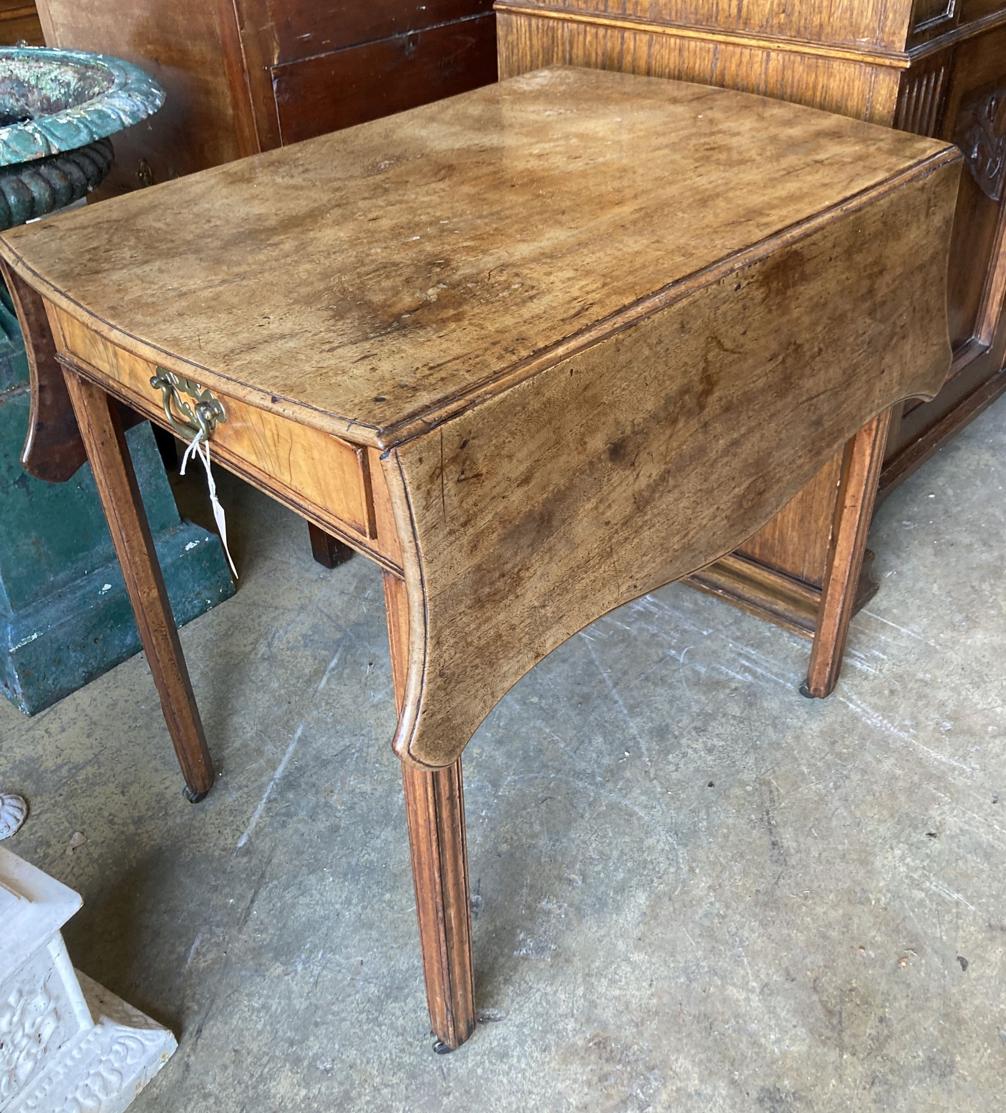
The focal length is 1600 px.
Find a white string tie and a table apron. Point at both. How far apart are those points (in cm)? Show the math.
White string tie: pixel (215, 502), depth ~ 166.5 cm
Table apron: pixel (338, 487), depth ~ 152.8 cm
Gap across the image ~ 14.2 cm
Depth gap = 166.5 - 152.8 = 13.7 cm
Distance = sqrt(gap across the image**2 + depth gap**2) = sqrt(14.2**2 + 13.7**2) = 19.7 cm
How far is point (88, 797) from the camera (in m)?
2.33
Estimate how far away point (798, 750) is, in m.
2.35
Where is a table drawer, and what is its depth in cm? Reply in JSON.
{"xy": [251, 441], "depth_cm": 160.2}
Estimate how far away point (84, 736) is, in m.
2.45
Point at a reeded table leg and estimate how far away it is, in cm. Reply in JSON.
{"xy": [434, 862], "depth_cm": 175.4}
